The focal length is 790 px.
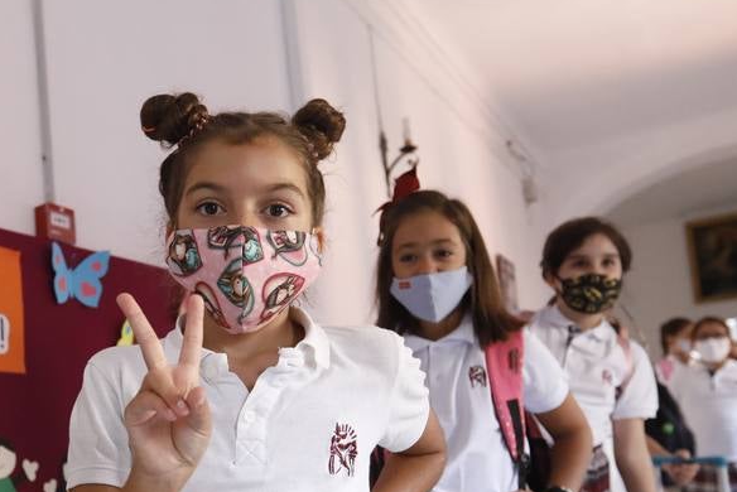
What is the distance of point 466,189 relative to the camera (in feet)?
18.6

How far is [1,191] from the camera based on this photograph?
64.8 inches

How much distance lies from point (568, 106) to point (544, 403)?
5789 millimetres

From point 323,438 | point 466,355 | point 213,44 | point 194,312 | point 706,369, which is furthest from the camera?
point 706,369

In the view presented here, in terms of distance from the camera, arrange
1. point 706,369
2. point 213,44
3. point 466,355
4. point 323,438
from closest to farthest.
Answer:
point 323,438
point 466,355
point 213,44
point 706,369

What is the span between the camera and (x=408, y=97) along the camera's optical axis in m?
4.76

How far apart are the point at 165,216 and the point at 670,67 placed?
6.27m

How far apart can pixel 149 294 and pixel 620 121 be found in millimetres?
6447

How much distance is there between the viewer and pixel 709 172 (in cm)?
1071

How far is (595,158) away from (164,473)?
7.95 metres

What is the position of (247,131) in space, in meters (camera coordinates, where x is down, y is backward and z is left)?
(-0.15, -1.08, 0.17)

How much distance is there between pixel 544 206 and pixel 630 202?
4.03 m

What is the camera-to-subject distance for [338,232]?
331 centimetres

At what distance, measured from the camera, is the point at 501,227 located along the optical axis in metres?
6.49

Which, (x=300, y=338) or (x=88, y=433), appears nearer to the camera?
(x=88, y=433)

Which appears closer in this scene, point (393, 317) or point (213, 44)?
point (393, 317)

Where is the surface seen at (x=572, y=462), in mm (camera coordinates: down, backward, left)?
(458, -1724, -410)

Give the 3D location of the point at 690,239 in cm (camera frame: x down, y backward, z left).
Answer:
(3, -1254, -436)

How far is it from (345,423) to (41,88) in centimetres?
126

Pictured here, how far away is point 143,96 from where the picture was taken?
2.26 m

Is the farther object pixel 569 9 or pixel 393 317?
pixel 569 9

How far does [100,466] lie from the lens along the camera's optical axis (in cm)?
86

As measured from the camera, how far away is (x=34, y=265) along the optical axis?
1651 mm
